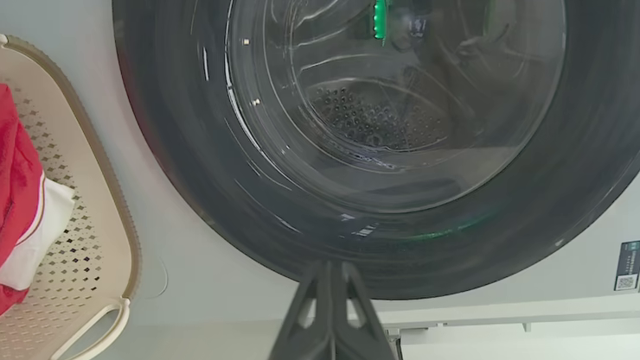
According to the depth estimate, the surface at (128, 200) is 50.7 centimetres from the camera.
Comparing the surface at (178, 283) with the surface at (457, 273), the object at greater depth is the surface at (178, 283).
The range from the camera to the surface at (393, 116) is 46.5 centimetres.
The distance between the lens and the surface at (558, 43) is 38.5 centimetres.
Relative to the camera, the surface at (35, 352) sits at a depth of 37.7 centimetres.
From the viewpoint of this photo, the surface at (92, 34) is 42.4 centimetres away.
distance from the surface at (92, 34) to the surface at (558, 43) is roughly 43.7 centimetres
